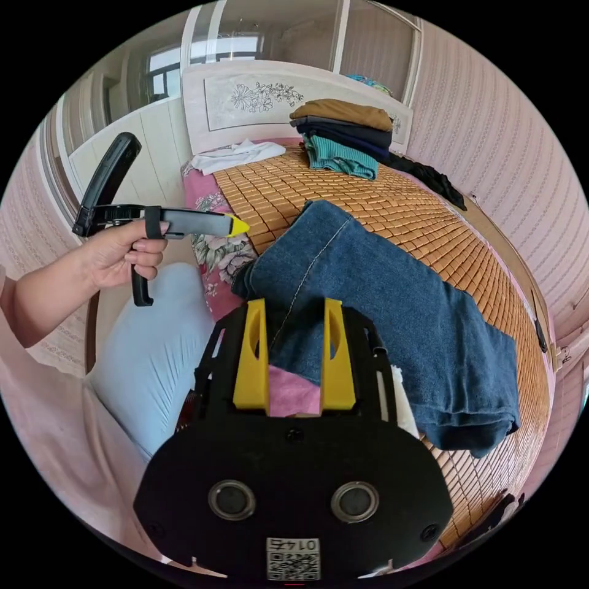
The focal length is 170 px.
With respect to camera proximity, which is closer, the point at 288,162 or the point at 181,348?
the point at 181,348

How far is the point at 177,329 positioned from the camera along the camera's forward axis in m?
0.23

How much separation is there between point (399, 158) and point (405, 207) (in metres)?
0.65

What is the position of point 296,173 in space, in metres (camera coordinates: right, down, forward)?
(0.001, -0.366, 0.425)

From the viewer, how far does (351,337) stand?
0.281ft

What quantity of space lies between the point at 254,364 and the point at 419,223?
0.52 m

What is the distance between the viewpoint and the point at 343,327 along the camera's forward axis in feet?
0.30

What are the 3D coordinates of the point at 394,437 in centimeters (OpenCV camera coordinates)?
(3.2, 4.5, 4.1)

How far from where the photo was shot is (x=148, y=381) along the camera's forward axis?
186 millimetres

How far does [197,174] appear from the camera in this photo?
437mm

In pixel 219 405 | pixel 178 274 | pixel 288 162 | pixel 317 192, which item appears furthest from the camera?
pixel 288 162

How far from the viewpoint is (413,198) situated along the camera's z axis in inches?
17.79

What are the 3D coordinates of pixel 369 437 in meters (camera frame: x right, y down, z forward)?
(0.023, 0.043, 0.042)

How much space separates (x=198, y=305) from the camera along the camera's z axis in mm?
258

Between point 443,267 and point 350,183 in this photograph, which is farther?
point 350,183

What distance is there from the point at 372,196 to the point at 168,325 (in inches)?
21.81

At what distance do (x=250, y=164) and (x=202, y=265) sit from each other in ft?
1.51

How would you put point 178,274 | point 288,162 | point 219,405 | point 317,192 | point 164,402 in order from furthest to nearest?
point 288,162 > point 317,192 > point 178,274 > point 164,402 > point 219,405

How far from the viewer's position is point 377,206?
376 mm

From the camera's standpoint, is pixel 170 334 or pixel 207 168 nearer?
pixel 170 334

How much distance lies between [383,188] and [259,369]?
63.7cm

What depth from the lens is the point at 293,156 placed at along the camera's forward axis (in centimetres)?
54.8

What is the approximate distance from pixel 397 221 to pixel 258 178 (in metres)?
0.38
